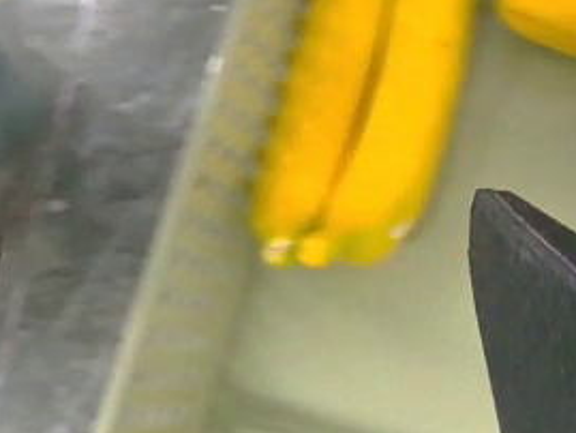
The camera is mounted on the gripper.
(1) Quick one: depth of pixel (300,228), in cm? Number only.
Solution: 36.5
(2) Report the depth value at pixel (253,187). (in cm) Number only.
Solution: 39.2
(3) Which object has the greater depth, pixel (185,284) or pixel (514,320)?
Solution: pixel (185,284)
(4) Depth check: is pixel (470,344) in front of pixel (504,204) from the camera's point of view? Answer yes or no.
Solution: No
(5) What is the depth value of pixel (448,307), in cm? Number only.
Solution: 39.3
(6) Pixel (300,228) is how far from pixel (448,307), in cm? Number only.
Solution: 7.5
